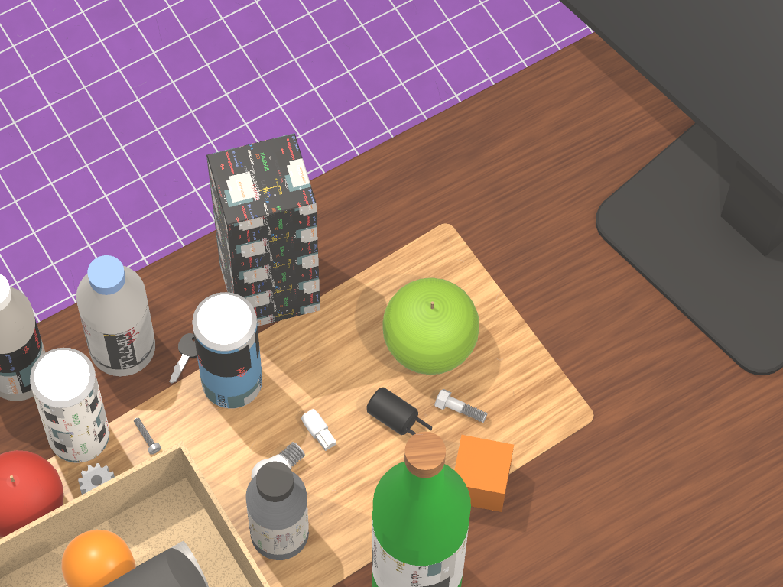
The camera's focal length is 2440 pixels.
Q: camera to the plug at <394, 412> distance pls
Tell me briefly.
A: 2.09m from the camera.
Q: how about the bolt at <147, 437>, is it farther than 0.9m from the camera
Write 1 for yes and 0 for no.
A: 1
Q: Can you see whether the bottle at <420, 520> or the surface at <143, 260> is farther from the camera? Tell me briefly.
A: My answer is the surface at <143, 260>.
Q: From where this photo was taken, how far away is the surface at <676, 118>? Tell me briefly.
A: Looks like 2.24m.
